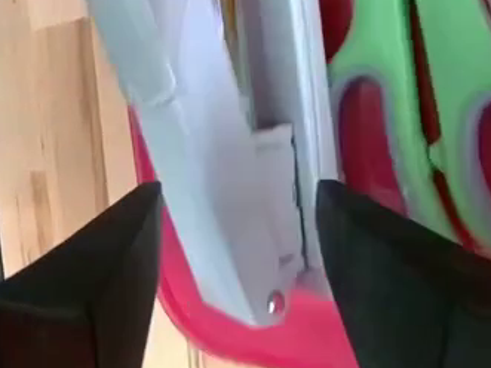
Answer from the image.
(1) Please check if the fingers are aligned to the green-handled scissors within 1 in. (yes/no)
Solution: No
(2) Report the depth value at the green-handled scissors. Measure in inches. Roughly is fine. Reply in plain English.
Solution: The camera is separated from the green-handled scissors by 5 in.
